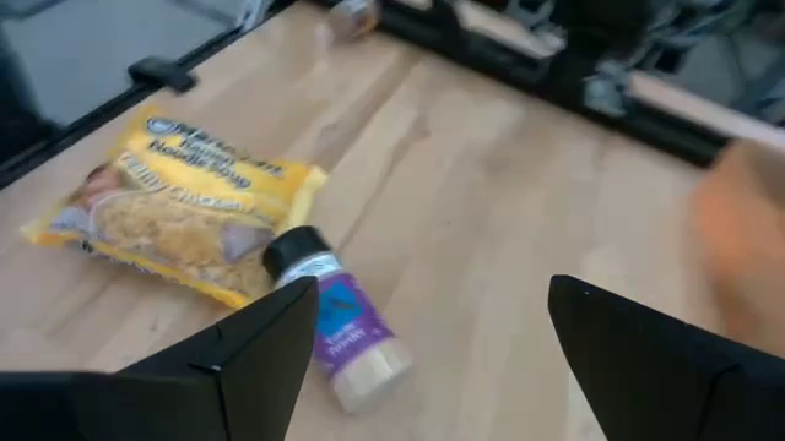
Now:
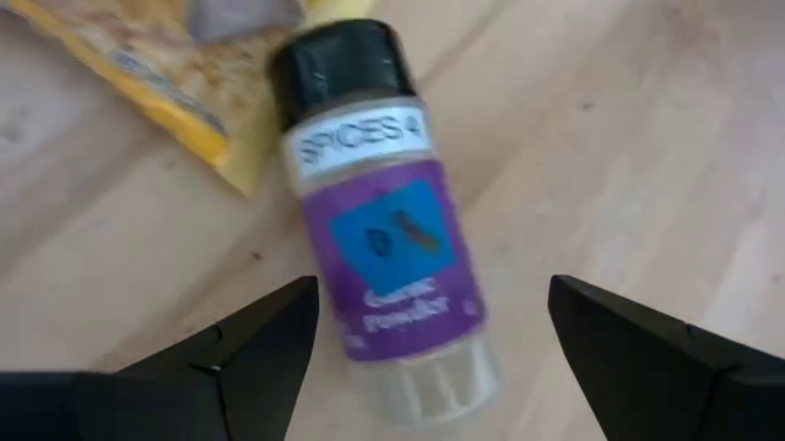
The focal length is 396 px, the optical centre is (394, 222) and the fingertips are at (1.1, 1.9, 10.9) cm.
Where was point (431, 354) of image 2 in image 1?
[360, 357]
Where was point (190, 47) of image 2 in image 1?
[226, 264]
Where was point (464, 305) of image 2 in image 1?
[373, 331]
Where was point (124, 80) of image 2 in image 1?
[202, 285]
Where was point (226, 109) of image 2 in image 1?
[246, 285]
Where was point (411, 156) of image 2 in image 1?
[331, 273]
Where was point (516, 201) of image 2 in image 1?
[416, 288]
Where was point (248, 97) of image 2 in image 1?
[255, 277]
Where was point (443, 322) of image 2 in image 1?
[364, 340]
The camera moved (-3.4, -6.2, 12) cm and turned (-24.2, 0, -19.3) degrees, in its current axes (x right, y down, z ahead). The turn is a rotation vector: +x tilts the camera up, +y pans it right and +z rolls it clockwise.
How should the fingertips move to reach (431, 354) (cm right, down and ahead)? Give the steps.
In image 1: (360, 357)
Lens distortion: small
Without the rotation = (360, 357) rotated by (24.2, 0, 19.3) degrees = (348, 170)
Shift in y = 170 - 354 = -184 px
Pixels from centre = 170 - 222 = -52 px
Depth = (focal length × move down - pixels from centre × move ahead) / shift = (396 × (-6.2) - (-52) × 12) / (-184) = (-2455.2 - (-624)) / (-184) = -1831.2 / (-184) = 10.0 cm
Right of the camera = (x - centre x) × depth / focal length = (431 - 394) × 10.0 / 396 = 0.9 cm
Down from the camera = (y - centre y) × depth / focal length = (354 - 222) × 10.0 / 396 = 3.3 cm
Offset = (right, down, depth) - fingertips = (0.9, 3.3, 10.0) - (1.1, 1.9, 10.9) = (-0.2, 1.4, -0.9) cm
If I closed now, would that point be between the fingertips? maybe
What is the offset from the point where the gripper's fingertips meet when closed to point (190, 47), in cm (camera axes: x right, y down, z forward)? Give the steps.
In image 1: (226, 264)
Lens distortion: small
Without the rotation = (226, 264) rotated by (24.2, 0, 19.3) degrees = (238, 31)
Shift in x = 238 - 190 = 48 px
Pixels from centre = 238 - 394 = -156 px
Depth = (focal length × move right - pixels from centre × move ahead) / shift = (396 × (-3.4) - (-156) × 12) / 48 = (-1346.4 - (-1872)) / 48 = 525.6 / 48 = 11.0 cm
Right of the camera = (x - centre x) × depth / focal length = (190 - 394) × 11.0 / 396 = -5.7 cm
Down from the camera = (y - centre y) × depth / focal length = (47 - 222) × 11.0 / 396 = -4.9 cm
Offset = (right, down, depth) - fingertips = (-5.7, -4.9, 11.0) - (1.1, 1.9, 10.9) = (-6.8, -6.8, 0.1) cm
If I closed now, would that point be between the fingertips? no
